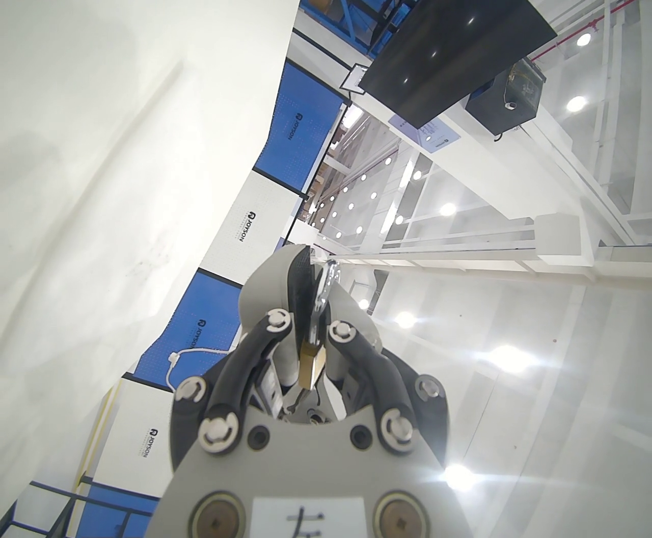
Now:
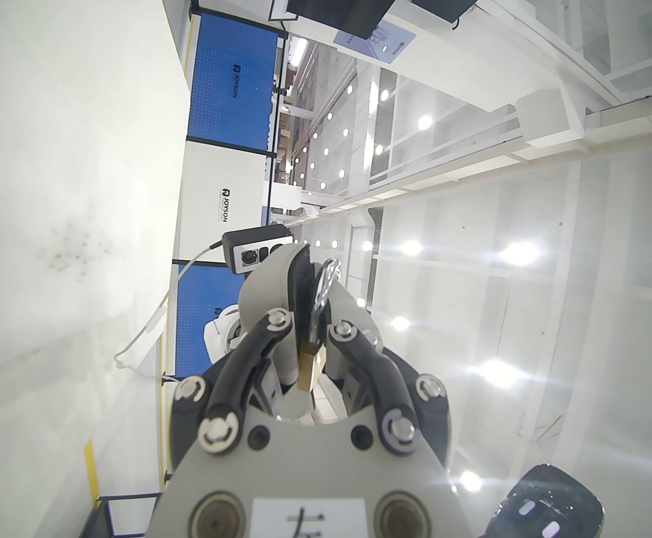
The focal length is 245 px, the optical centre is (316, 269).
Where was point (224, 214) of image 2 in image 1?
[243, 233]
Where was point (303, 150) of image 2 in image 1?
[331, 198]
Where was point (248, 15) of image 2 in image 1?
[325, 78]
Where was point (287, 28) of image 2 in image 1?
[352, 98]
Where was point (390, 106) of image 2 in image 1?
[419, 186]
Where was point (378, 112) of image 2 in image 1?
[408, 187]
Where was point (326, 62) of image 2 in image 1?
[374, 132]
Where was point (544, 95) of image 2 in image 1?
[563, 218]
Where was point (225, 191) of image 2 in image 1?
[251, 214]
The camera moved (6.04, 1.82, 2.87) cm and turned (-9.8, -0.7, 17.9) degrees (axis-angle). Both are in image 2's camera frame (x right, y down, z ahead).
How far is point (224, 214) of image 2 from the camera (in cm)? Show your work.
Match in image 1: (243, 233)
Lens distortion: small
With the camera's turn undone = (243, 233) rotated by (9.8, 0.7, -17.9) degrees = (230, 215)
Shift in x = 230 - 224 = 6 px, too small to triangulate
Estimated depth ≈ 307.1 cm
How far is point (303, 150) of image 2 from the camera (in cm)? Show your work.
Match in image 1: (331, 198)
Lens distortion: small
With the camera's turn undone = (331, 198) rotated by (9.8, 0.7, -17.9) degrees = (304, 149)
Shift in x = 304 - 303 = 1 px, too small to triangulate
Estimated depth ≈ 1118.5 cm
